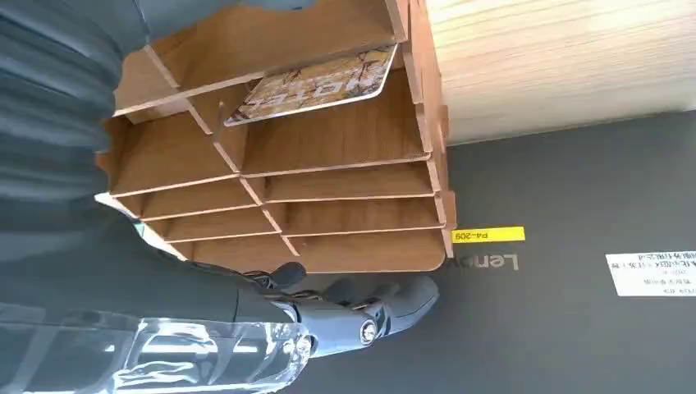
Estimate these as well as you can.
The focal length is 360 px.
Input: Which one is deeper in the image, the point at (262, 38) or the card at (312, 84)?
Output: point at (262, 38)
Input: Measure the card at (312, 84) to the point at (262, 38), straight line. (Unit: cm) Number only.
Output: 4.7
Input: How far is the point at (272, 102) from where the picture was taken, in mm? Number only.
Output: 114
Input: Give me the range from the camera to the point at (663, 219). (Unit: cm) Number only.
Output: 22.2
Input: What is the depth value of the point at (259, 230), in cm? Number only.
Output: 22.1
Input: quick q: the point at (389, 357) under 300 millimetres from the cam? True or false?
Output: true
